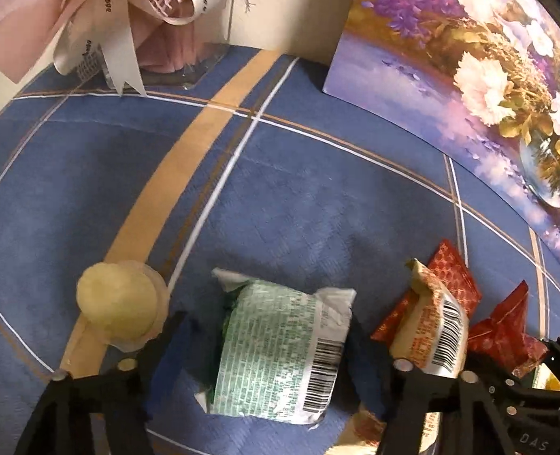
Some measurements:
Prompt: How far into the scene is pixel (292, 142), counting from the camera? Answer in a sentence.
Response: It's roughly 18.1 centimetres from the lens.

Prompt: how about pixel (343, 113), is it farther than 30 centimetres from the camera
Response: no

Prompt: What is the depth separation between pixel (294, 449) and pixel (161, 102), the farther of the two? Answer in a sentence.
Response: My estimate is 9.4 centimetres.

Prompt: Say the depth of pixel (408, 71). Answer in a sentence.
Response: It's roughly 18.0 centimetres from the lens.

Prompt: how far is pixel (292, 142) from pixel (408, 71) in real life
Tell me briefly.
Response: Around 14.3 centimetres.

Prompt: What is the distance between the camera and pixel (363, 293)? Tell me briefly.
Response: Approximately 13.7 centimetres.

Prompt: Give the depth of pixel (143, 154) relative to the camera. Tell me briefly.
Response: Close to 15.4 centimetres.

